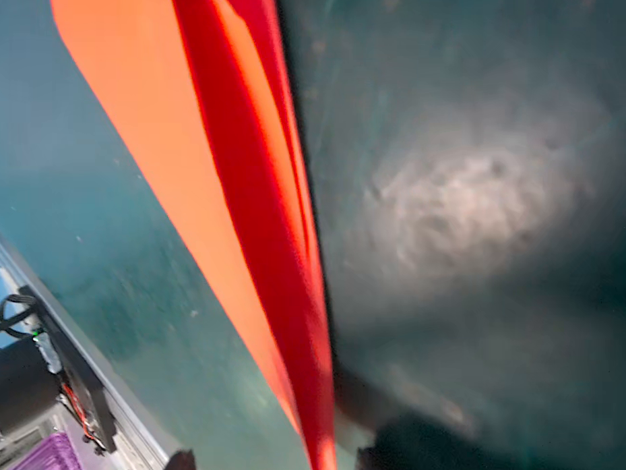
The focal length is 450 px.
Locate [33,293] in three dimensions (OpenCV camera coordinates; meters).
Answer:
(-0.248, 0.048, 0.380)

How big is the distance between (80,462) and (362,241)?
0.633 m

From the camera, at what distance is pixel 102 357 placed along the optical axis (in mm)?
274

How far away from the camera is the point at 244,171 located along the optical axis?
0.264ft

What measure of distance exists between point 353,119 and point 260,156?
0.019 meters

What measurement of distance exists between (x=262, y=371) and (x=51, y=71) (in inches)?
5.20

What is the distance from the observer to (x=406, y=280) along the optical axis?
7.2 cm

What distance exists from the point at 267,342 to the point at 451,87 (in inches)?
2.36

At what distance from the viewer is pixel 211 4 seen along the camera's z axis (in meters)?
0.072

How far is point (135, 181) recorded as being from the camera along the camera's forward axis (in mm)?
137

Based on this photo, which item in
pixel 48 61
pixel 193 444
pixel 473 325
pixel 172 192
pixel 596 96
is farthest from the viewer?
pixel 193 444

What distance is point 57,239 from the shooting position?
254 mm

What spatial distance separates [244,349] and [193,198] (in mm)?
43

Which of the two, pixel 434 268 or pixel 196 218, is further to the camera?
pixel 196 218

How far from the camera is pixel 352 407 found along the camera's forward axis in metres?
0.095

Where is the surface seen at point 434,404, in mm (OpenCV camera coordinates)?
(20, 26, 78)

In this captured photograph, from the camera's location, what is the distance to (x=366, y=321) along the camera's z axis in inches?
3.24

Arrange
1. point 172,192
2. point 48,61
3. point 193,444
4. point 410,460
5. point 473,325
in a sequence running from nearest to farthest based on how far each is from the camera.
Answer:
point 473,325 < point 410,460 < point 172,192 < point 48,61 < point 193,444

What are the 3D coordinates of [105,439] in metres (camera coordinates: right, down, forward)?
(-0.155, 0.142, 0.328)

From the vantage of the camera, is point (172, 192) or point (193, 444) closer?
point (172, 192)

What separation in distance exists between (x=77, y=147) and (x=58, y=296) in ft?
0.666

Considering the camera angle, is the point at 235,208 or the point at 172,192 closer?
the point at 235,208

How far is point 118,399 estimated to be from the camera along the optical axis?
0.916 feet
